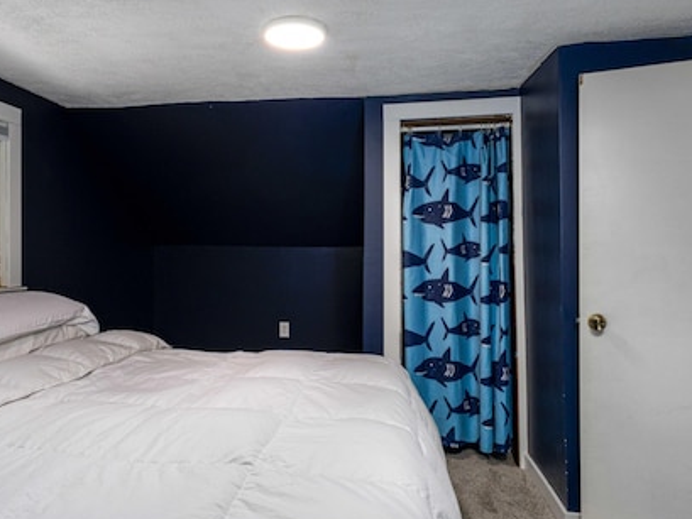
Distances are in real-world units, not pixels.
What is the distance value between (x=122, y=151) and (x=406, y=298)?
225cm

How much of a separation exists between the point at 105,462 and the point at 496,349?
242 centimetres

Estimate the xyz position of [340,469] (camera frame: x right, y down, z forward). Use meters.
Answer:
(-0.02, 0.49, 1.16)

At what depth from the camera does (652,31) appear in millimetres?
2241

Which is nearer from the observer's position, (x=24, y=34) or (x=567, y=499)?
(x=24, y=34)

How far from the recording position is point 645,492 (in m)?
2.22

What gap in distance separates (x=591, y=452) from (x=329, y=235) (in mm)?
2345

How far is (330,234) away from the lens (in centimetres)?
400

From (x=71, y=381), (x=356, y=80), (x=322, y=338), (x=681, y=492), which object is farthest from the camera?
(x=322, y=338)

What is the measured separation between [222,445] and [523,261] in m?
2.25

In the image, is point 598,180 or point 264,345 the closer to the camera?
point 598,180

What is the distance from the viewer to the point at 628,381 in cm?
224

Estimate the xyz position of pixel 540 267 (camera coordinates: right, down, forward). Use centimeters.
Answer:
(99, 4, 269)

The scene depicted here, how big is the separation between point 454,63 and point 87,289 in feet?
9.10

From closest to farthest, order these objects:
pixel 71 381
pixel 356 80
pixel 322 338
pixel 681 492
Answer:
pixel 71 381 < pixel 681 492 < pixel 356 80 < pixel 322 338

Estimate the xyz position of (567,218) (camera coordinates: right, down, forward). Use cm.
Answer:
(99, -19, 236)

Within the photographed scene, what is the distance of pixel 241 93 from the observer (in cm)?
289

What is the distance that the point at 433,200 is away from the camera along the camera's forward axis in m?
3.08

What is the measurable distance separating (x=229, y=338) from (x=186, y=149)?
5.67ft

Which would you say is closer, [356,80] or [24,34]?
[24,34]

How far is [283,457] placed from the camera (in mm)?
1211

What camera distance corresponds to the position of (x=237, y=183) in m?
3.61

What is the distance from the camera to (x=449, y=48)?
92.0 inches
